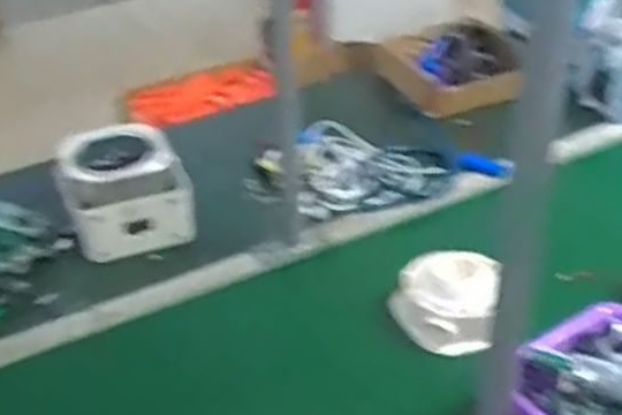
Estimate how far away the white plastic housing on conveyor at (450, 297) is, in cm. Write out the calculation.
Opposite edges: (387, 301), (497, 301)
Real size ≈ 13.3 cm
Size in the image = 497 − 387 = 110 px
Focal length ≈ 890 px
Distance = focal length × real size ÷ size in the image = 890 × 13.3 ÷ 110 = 107.6 cm
